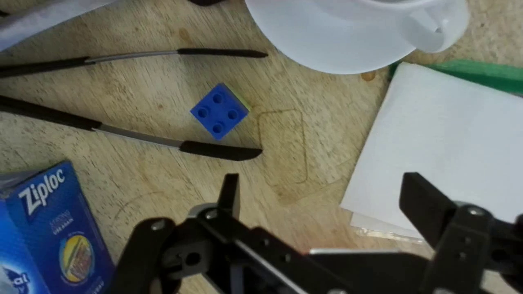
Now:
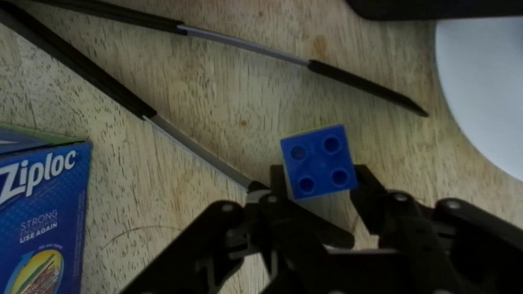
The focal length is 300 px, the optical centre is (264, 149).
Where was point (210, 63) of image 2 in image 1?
[120, 75]
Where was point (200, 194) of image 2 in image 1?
[155, 164]
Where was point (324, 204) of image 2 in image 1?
[235, 136]
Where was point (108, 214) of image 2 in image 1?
[104, 202]
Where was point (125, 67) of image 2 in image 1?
[66, 100]
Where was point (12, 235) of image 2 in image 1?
[47, 231]
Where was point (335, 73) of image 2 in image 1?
[200, 50]
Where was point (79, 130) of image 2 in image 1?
[57, 155]
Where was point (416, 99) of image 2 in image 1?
[260, 46]
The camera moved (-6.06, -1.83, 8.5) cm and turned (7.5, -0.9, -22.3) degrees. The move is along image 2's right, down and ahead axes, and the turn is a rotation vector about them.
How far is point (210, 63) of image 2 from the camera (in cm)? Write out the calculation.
Match in image 1: (120, 75)
Lens distortion: small
With the camera's turn undone = (120, 75) rotated by (-7.5, 0.9, 22.3) degrees = (160, 69)
Shift in x = 160 − 210 = -50 px
Pixels from centre = 160 − 264 = -104 px
Depth = (focal length × move right − pixels from centre × move ahead) ÷ shift = (300 × (-6.06) − (-104) × 8.5) ÷ (-50) = (-1818 − (-884)) ÷ (-50) = -934 ÷ (-50) = 18.7 cm
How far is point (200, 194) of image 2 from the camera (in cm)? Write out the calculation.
Match in image 1: (155, 164)
Lens distortion: small
With the camera's turn undone = (155, 164) rotated by (-7.5, 0.9, 22.3) degrees = (154, 161)
Shift in x = 154 − 200 = -46 px
Pixels from centre = 154 − 264 = -110 px
Depth = (focal length × move right − pixels from centre × move ahead) ÷ shift = (300 × (-6.06) − (-110) × 8.5) ÷ (-46) = (-1818 − (-935)) ÷ (-46) = -883 ÷ (-46) = 19.2 cm
